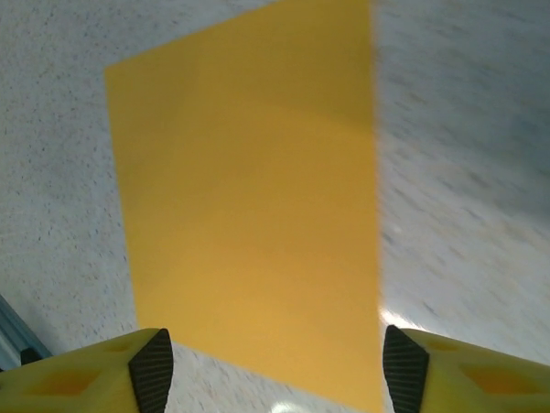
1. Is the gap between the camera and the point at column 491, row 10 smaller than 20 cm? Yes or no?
yes
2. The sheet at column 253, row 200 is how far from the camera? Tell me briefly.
Approximately 19.0 cm.
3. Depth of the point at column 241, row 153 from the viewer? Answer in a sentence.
I'd say 19.0 cm.
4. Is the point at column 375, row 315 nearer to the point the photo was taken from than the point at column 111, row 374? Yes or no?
no
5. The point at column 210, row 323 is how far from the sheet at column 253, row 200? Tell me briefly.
Just about 9.1 cm.
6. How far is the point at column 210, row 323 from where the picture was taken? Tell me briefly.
Somewhere near 22.6 cm.
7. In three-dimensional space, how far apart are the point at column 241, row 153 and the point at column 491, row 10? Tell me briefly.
Somewhere around 12.0 cm.
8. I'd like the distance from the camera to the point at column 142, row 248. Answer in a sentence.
It's 25.8 cm away.
